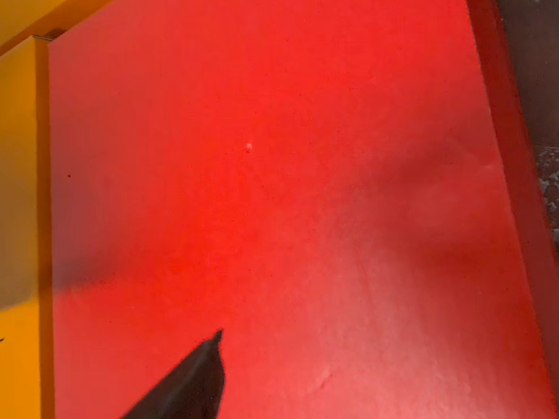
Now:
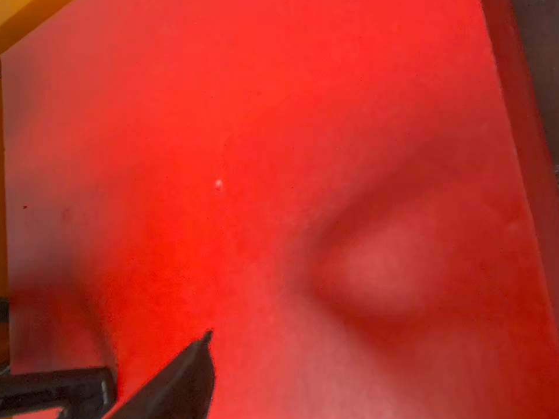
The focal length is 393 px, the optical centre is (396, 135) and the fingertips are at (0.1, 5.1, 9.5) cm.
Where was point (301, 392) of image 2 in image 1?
[316, 310]
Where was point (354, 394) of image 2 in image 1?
[360, 309]
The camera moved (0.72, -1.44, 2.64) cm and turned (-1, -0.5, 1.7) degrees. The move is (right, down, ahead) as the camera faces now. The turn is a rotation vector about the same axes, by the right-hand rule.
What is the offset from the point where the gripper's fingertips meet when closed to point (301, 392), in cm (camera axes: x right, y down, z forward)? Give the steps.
In image 1: (316, 310)
Lens distortion: small
Corrected for the turn = (316, 310) rotated by (1, 0.5, -1.7) degrees = (325, 304)
Shift in y = 304 - 392 = -88 px
Pixels from centre = 304 - 135 = 169 px
Depth = (focal length · move down - pixels from centre · move ahead) / shift = (393 · (-1.44) - 169 · 2.64) / (-88) = (-565.92 - 446.16) / (-88) = -1012.08 / (-88) = 11.5 cm
Right of the camera ≈ -2.8 cm
Down from the camera ≈ 7.0 cm
From the fingertips = (right, down, depth) - fingertips = (-2.8, 7.0, 11.5) - (0.1, 5.1, 9.5) = (-2.9, 1.9, 2.0) cm
Between the fingers? no
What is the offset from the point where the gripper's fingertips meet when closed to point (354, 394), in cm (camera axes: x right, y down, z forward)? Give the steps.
In image 1: (360, 309)
Lens distortion: small
Corrected for the turn = (360, 309) rotated by (1, 0.5, -1.7) degrees = (369, 302)
Shift in y = 302 - 394 = -92 px
Pixels from centre = 302 - 135 = 167 px
Depth = (focal length · move down - pixels from centre · move ahead) / shift = (393 · (-1.44) - 167 · 2.64) / (-92) = (-565.92 - 440.88) / (-92) = -1006.8 / (-92) = 10.9 cm
Right of the camera ≈ -1.2 cm
Down from the camera ≈ 6.7 cm
From the fingertips = (right, down, depth) - fingertips = (-1.2, 6.7, 10.9) - (0.1, 5.1, 9.5) = (-1.3, 1.6, 1.4) cm
Between the fingers? no
